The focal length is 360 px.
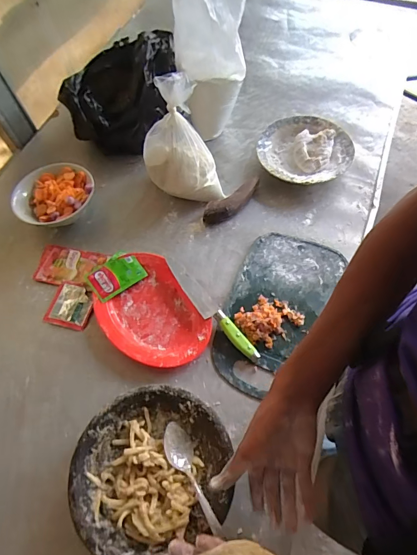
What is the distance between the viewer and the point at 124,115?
76.0 centimetres

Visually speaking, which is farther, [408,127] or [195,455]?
[408,127]

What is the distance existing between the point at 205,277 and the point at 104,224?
0.779 feet

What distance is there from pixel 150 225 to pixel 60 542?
0.51 m

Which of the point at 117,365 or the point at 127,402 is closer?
the point at 127,402

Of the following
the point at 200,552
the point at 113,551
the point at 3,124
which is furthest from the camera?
the point at 3,124

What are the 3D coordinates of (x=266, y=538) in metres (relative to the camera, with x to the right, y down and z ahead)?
(0.073, 0.329, 0.458)

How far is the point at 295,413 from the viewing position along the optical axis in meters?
0.40

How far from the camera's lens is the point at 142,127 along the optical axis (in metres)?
0.78

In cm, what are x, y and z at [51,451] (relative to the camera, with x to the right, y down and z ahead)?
(-22.3, 24.7, 51.9)

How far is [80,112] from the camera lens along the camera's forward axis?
73.6 centimetres

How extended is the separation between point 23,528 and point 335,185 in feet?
2.56

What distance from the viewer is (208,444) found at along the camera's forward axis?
0.48m

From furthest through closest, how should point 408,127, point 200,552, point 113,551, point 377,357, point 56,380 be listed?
point 408,127, point 56,380, point 113,551, point 377,357, point 200,552

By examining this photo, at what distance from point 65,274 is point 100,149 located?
301mm

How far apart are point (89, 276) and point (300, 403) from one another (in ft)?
1.36

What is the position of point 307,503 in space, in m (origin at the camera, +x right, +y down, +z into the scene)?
(0.112, 0.254, 0.407)

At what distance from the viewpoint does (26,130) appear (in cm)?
81.4

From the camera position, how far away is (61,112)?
0.87 m

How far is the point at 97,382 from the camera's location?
1.838ft

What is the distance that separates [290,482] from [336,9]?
4.081 ft

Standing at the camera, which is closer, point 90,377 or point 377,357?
point 377,357

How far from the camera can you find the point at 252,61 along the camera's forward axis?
0.97 metres
